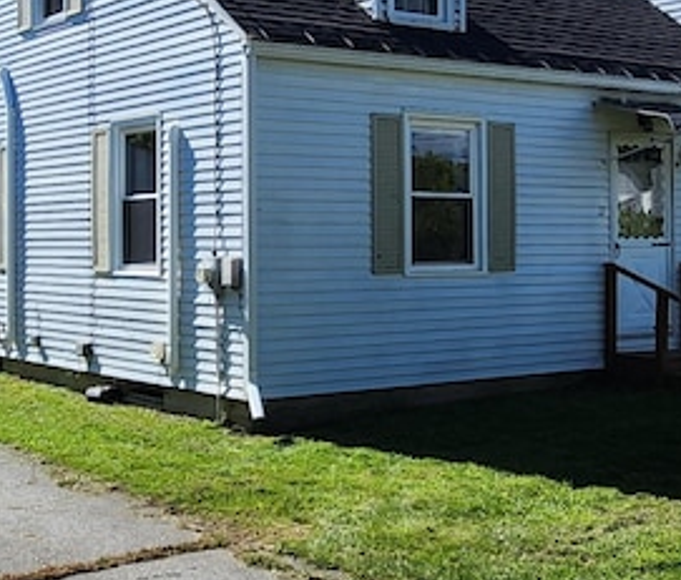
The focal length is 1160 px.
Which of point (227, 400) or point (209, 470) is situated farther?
point (227, 400)

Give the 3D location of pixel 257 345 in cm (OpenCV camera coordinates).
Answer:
(-69, 45, 962)

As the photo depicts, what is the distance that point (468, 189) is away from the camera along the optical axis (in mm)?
11051

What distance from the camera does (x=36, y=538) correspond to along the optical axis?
6.32m

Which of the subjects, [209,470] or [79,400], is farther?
[79,400]

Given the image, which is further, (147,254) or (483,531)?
(147,254)

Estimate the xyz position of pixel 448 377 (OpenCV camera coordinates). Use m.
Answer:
(0.96, 0.78, 10.89)

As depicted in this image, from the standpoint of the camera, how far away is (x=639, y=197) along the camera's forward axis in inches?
493

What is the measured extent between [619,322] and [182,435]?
5.00 meters

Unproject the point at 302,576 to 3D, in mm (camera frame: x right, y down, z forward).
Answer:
(-199, 1396, 5874)

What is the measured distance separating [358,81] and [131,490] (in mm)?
4336

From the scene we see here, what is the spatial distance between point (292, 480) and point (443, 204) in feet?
12.7

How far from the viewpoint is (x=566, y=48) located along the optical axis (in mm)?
12098

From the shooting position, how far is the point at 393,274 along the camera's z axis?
1044 cm

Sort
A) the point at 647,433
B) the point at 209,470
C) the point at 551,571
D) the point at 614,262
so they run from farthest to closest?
1. the point at 614,262
2. the point at 647,433
3. the point at 209,470
4. the point at 551,571

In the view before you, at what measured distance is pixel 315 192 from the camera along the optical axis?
9925 millimetres

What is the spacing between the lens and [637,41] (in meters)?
13.3

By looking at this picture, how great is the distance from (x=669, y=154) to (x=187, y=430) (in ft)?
20.2

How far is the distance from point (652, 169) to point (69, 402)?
6513mm

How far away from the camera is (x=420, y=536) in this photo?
257 inches

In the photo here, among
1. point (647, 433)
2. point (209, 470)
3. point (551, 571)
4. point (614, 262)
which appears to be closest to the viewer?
point (551, 571)

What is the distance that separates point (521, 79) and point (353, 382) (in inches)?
135

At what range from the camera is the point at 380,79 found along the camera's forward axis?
33.7ft
